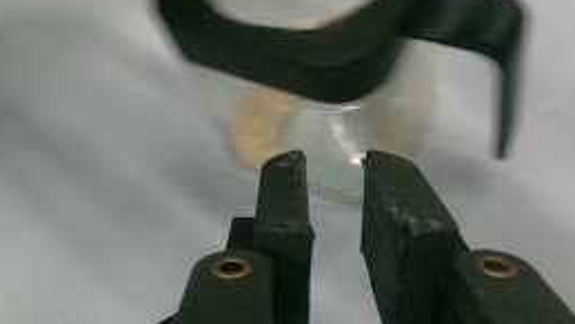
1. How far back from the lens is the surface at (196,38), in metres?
0.124 m.
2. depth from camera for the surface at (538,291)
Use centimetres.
6.4 cm.
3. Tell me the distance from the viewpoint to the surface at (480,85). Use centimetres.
19.5 cm.
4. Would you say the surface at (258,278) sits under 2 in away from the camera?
No.
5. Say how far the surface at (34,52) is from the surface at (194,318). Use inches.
10.1 in.
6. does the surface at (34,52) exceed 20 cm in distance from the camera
Yes.
